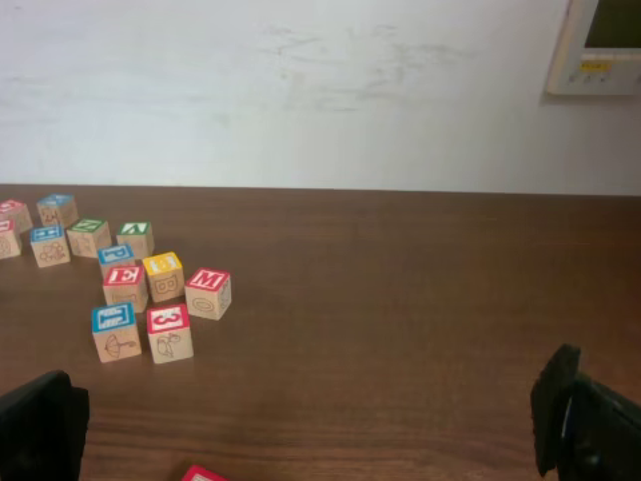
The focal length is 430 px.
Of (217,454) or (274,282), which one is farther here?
(274,282)

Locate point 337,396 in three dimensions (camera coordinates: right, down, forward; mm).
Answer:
(11, 110, 309)

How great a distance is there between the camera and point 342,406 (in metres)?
0.301

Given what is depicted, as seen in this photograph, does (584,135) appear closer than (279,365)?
No

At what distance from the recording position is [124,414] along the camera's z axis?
0.280m

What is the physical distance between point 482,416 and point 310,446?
0.121m

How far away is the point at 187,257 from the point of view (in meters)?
0.458

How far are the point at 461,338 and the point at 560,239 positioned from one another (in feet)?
0.829

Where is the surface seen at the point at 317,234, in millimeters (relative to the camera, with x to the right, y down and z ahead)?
(-5, -7, 517)

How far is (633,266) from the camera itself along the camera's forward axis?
0.492 metres

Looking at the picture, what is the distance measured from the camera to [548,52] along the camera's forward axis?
0.563 meters

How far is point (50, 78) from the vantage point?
536 mm

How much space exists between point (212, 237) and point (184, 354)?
196 millimetres

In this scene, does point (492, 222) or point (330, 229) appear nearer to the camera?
point (330, 229)

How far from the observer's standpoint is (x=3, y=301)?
0.373 m

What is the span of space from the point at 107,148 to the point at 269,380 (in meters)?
0.444

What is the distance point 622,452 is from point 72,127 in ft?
2.167

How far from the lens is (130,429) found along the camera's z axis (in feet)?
0.891

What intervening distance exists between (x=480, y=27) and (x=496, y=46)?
1.27 inches

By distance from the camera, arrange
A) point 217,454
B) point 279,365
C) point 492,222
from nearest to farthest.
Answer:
point 217,454, point 279,365, point 492,222

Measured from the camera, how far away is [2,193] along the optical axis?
574 millimetres

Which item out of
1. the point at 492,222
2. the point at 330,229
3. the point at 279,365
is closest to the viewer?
the point at 279,365

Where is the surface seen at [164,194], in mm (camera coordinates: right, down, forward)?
(-221, -65, 598)
